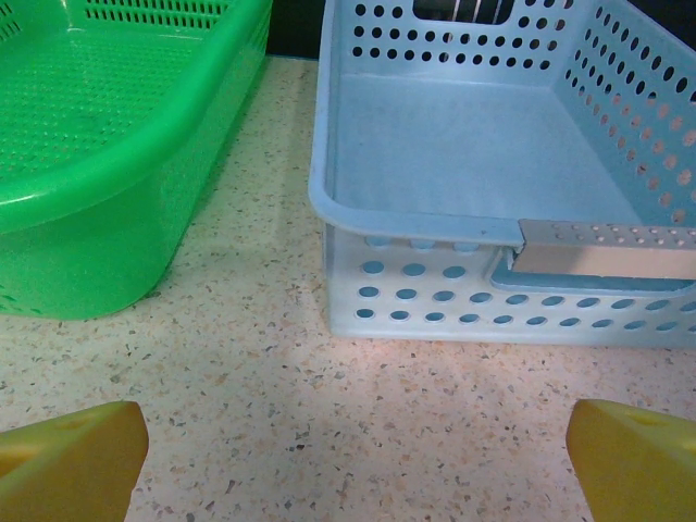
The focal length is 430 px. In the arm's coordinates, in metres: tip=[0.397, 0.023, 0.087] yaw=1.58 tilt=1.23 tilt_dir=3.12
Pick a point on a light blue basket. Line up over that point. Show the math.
Light blue basket: pixel (413, 223)
Spot straight below the gripper: (337, 515)
Gap right in the image: about 0.018 m
Gap up in the image: about 0.058 m
Image right, in the arm's axes = (cos(yaw), sin(yaw)) = (cos(1.58), sin(1.58)) = (-0.009, 1.000)
Image up, in the arm's axes = (-sin(yaw), cos(yaw)) = (-1.000, -0.009)
Move = gap right * image right + gap up * image up = 0.018 * (-0.009, 1.000) + 0.058 * (-1.000, -0.009) = (-0.058, 0.017) m
Target = tip + move = (0.397, 0.023) + (-0.058, 0.017) = (0.339, 0.040) m
Length of the move = sqrt((-0.058)^2 + 0.017^2) = 0.060 m
Lined up already (within 0.02 m)? 0.060 >= 0.02, so no
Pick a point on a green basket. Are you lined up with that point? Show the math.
Green basket: pixel (164, 131)
Spot straight below the gripper: (337, 515)
Gap right in the image: about -0.058 m
Gap up in the image: about 0.078 m
Image right, in the arm's axes = (cos(yaw), sin(yaw)) = (cos(1.58), sin(1.58)) = (-0.009, 1.000)
Image up, in the arm's axes = (-sin(yaw), cos(yaw)) = (-1.000, -0.009)
Move = gap right * image right + gap up * image up = -0.058 * (-0.009, 1.000) + 0.078 * (-1.000, -0.009) = (-0.077, -0.059) m
Target = tip + move = (0.397, 0.023) + (-0.077, -0.059) = (0.320, -0.036) m
Length of the move = sqrt((-0.077)^2 + (-0.059)^2) = 0.097 m
Lined up (within 0.02 m)? 0.097 >= 0.02, so no
